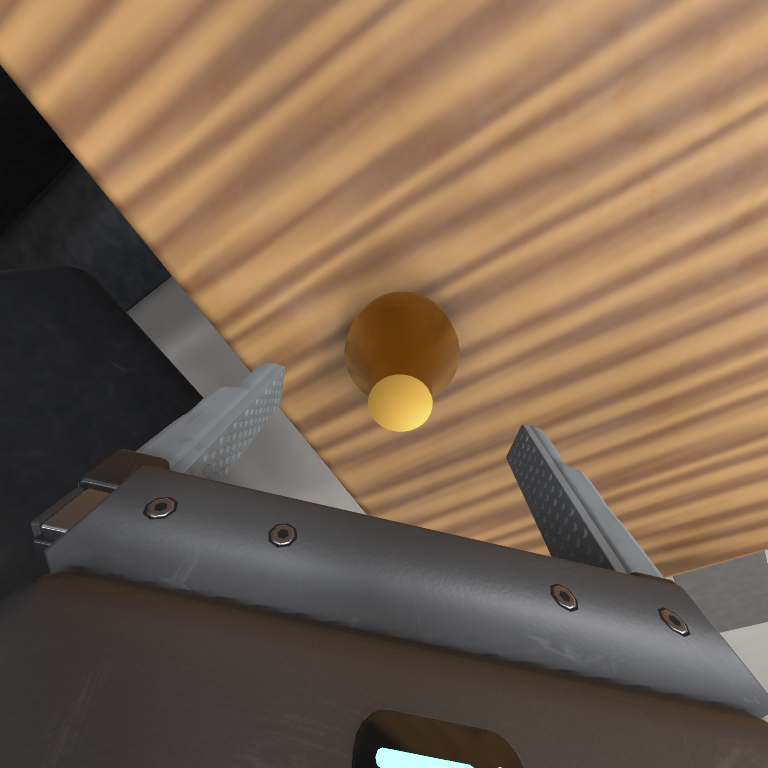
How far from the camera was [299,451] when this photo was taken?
54.55 inches

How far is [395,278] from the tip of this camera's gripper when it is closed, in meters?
0.145

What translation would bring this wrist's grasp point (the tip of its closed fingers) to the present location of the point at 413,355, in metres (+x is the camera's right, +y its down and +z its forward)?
(0.011, -0.031, 0.048)

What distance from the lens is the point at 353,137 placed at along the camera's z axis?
0.223 meters

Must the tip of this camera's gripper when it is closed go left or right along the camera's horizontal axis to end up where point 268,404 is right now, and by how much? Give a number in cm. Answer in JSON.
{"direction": "left", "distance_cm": 5.5}

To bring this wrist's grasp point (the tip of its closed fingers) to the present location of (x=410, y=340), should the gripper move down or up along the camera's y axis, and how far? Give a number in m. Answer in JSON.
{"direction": "up", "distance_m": 0.042}

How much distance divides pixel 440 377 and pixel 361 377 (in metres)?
0.054

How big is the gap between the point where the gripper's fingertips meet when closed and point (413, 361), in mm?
50

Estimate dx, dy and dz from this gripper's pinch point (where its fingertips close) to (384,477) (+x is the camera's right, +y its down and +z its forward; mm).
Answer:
(-7, 85, 190)

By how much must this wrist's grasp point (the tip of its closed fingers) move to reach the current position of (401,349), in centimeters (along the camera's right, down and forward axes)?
(0.3, -3.5, 5.0)

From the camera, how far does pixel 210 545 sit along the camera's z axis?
5.1 centimetres

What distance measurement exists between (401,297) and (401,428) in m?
0.102

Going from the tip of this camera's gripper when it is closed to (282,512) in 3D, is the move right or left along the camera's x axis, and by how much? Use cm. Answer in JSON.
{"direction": "left", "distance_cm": 2.6}

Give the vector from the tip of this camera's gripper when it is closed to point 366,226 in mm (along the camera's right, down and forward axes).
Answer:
(-21, -132, 93)

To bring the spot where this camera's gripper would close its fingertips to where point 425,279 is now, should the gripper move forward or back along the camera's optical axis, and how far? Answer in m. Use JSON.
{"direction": "forward", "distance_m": 0.106}

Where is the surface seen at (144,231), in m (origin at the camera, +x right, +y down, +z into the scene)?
(-0.189, -0.120, 0.256)

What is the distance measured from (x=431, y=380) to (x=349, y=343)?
0.076 metres

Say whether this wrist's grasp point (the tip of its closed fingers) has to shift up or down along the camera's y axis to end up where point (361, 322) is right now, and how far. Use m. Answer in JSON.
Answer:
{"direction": "up", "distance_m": 0.058}

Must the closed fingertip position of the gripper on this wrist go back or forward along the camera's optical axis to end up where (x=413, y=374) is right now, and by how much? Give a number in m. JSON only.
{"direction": "forward", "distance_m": 0.025}

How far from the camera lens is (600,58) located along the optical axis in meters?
0.199
